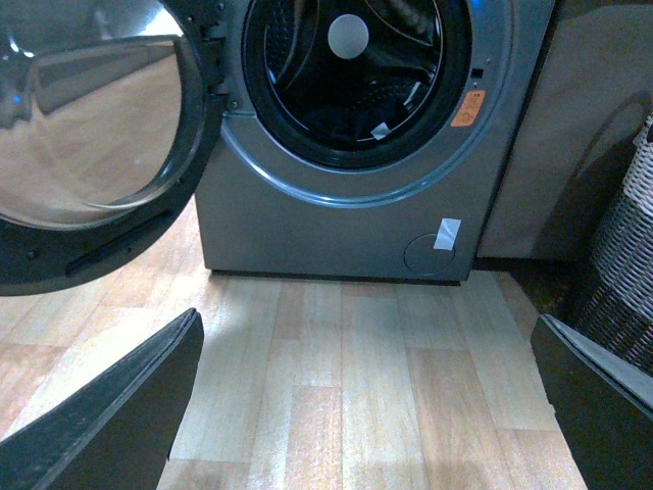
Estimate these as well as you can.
Question: Depth-wise, pixel (321, 396) or pixel (142, 432): which comes first?
Answer: Pixel (142, 432).

Question: Depth-wise, pixel (371, 200) or pixel (637, 472): which comes first?
Answer: Pixel (637, 472).

Question: How far does pixel (444, 120) lie from the point of view of this shot? A rough figure will do.
Answer: About 0.75m.

Question: Depth reading at pixel (469, 180)? A rough figure will do.
Answer: About 0.82m.

Question: Please report the distance between the lens and pixel (272, 378). A rough figure will do.
Answer: About 0.74m.

Question: Not the pixel distance, the real one: how far is pixel (321, 396) from pixel (469, 180)? A rough figure will do.
Answer: About 0.51m.

